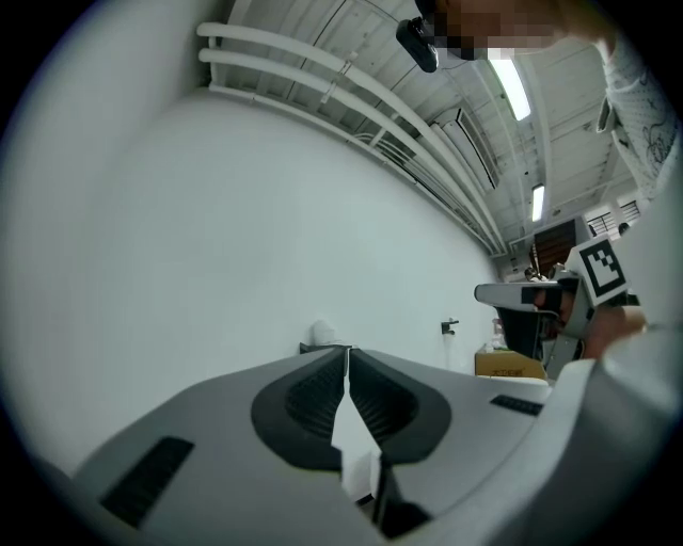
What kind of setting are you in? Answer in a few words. An indoor room with white walls
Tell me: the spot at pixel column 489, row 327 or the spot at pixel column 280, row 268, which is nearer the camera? The spot at pixel column 280, row 268
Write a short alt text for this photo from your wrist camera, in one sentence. Fisheye view past a gripper's jaws toward a plain white wall, with a person holding another device at the right.
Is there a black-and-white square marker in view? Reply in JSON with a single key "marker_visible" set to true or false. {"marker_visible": true}
